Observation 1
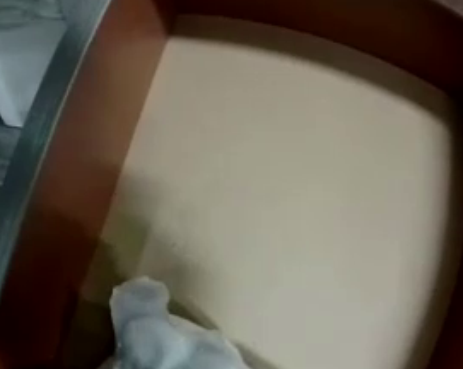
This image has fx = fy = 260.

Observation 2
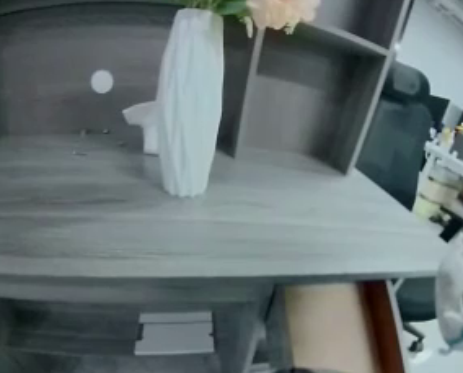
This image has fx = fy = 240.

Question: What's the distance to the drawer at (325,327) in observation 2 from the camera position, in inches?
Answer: 11.8 in.

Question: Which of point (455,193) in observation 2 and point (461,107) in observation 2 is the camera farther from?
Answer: Point (461,107) in observation 2.

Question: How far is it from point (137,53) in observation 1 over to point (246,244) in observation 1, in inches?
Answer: 3.5 in.

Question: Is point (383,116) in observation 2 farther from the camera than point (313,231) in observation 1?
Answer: Yes.

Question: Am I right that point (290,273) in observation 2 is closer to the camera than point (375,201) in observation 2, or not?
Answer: Yes.

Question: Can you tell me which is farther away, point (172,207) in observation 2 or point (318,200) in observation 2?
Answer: Point (318,200) in observation 2.

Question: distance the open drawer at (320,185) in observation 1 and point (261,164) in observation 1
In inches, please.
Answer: 1.0 in.

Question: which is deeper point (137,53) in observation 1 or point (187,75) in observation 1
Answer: Point (187,75) in observation 1.

